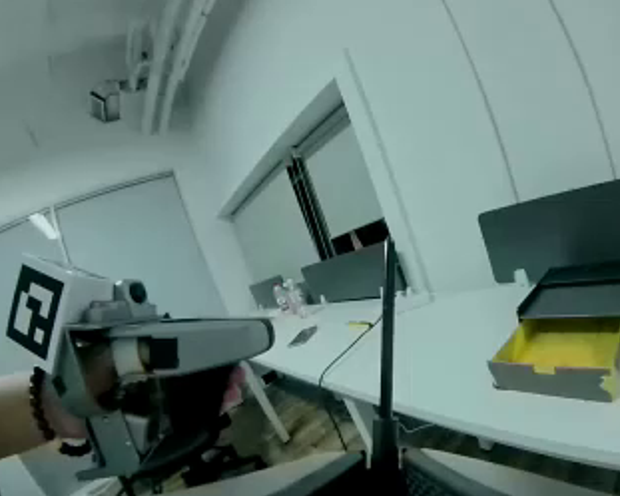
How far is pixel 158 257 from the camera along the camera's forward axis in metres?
2.801

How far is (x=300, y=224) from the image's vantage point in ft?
7.114

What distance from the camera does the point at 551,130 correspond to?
0.679m

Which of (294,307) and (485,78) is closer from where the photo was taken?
(485,78)

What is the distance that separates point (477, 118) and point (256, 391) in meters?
1.824

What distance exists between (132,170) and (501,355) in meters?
3.312

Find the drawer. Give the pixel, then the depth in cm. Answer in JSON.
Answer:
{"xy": [561, 353], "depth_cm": 37.7}

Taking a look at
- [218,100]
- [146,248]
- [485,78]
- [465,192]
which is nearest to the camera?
[485,78]

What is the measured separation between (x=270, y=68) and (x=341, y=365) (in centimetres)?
172.0

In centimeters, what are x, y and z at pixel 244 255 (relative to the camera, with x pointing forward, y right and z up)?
(318.4, -67.9, -7.4)

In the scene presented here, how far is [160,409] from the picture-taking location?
0.220m

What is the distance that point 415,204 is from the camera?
1154mm

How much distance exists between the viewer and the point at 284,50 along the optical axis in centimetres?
159.9

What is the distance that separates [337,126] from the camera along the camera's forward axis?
1.673 metres

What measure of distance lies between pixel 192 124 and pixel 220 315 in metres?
1.959

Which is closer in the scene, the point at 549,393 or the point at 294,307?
the point at 549,393

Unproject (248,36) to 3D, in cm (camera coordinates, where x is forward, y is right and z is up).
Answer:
(186.6, -44.8, 137.0)

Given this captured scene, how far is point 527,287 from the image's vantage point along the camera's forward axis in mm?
729
